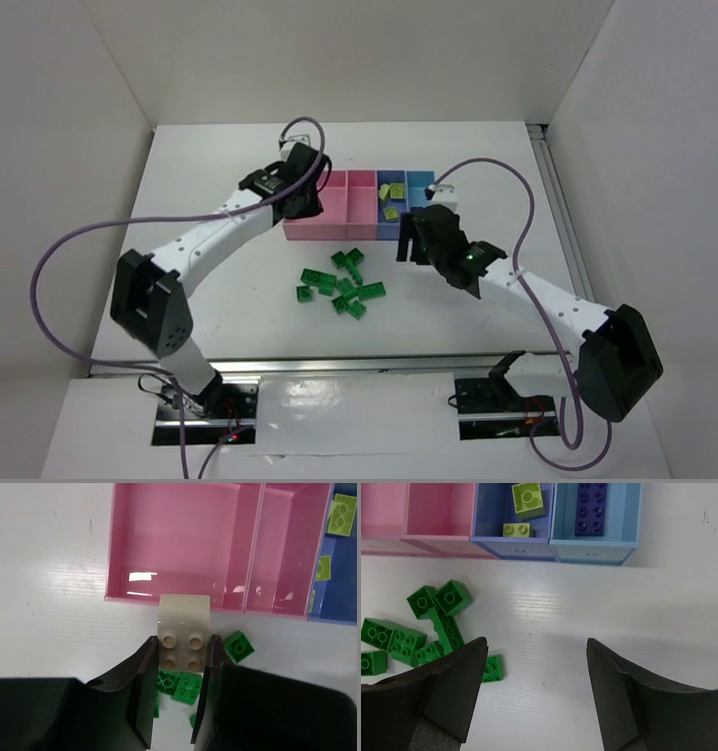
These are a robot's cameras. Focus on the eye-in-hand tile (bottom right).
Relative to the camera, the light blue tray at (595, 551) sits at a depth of 201 millimeters.
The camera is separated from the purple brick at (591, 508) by 240 millimeters.
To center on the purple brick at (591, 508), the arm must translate right.
